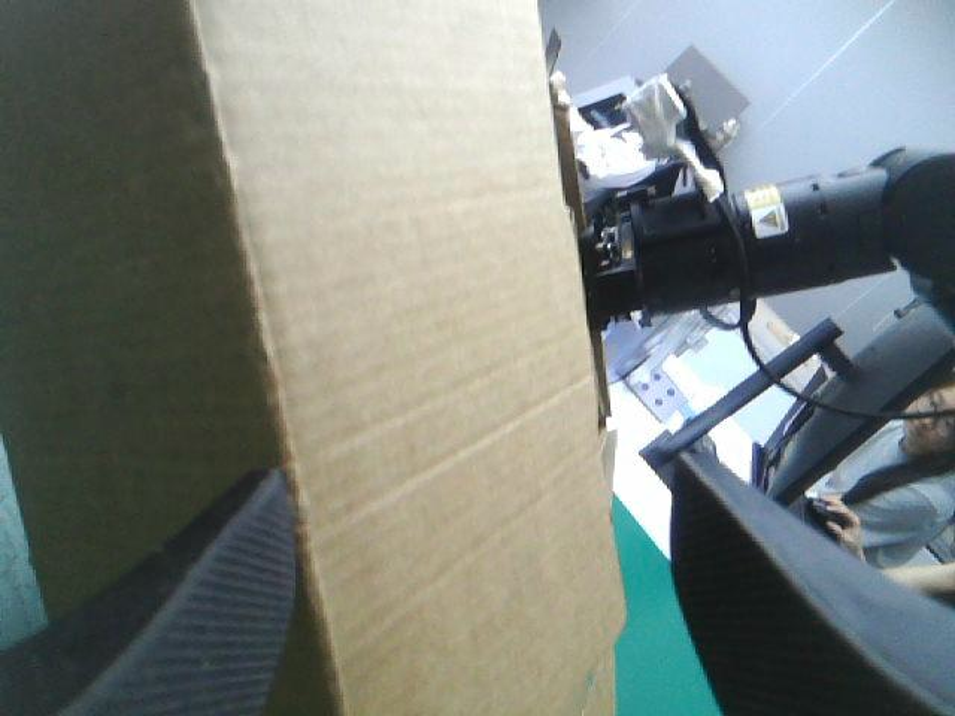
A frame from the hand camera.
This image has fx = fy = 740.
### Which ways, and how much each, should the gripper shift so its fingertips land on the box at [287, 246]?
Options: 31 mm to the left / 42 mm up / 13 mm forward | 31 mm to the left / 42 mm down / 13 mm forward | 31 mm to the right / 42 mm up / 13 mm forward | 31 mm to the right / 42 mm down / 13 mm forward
31 mm to the left / 42 mm up / 13 mm forward

